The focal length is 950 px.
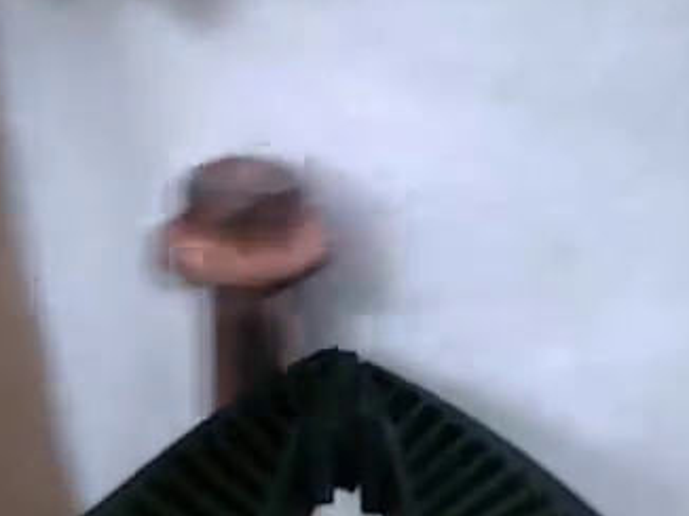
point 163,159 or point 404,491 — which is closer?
point 404,491

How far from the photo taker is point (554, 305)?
122 millimetres

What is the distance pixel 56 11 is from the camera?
5.03 inches

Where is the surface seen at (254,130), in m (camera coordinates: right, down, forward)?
(-0.012, -0.017, 0.125)

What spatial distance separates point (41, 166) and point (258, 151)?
0.032 meters

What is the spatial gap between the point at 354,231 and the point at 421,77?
0.023 metres

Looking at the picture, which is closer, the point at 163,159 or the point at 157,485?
the point at 157,485

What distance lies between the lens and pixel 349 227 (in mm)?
126

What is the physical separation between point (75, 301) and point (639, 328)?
3.15 inches

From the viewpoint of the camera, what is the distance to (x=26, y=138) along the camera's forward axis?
0.443 feet

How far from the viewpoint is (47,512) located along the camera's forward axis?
142 mm

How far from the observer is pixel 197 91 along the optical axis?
0.413 feet

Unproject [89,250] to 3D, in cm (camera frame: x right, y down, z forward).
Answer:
(-3.6, -0.1, 13.9)

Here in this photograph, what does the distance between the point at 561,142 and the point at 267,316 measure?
45 millimetres

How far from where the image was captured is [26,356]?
0.453 ft

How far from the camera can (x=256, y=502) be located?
0.340 feet

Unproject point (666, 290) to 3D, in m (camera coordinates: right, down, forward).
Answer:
(0.040, 0.004, 0.117)

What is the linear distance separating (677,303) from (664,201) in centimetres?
1.3

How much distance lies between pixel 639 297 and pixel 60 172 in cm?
8.0

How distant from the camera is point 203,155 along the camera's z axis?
129mm
